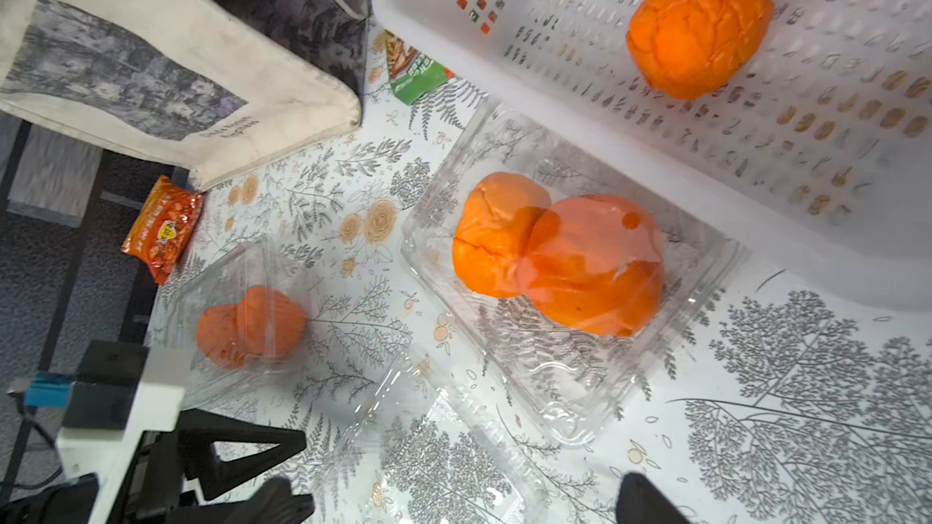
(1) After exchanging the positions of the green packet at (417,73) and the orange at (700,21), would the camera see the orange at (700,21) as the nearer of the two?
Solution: No
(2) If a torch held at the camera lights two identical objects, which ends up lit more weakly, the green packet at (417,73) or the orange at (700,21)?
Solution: The green packet
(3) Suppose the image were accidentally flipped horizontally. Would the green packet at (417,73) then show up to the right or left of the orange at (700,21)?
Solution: Right
